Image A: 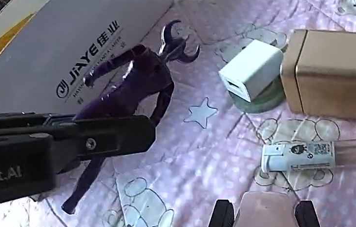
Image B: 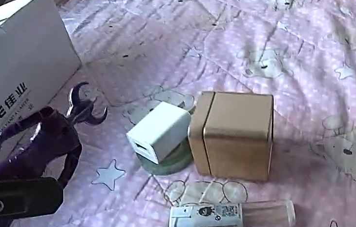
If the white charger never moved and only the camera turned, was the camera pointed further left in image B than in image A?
no

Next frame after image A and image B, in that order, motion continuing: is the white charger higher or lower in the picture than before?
lower

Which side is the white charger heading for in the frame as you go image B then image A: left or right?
right

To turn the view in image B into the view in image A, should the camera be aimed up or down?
down

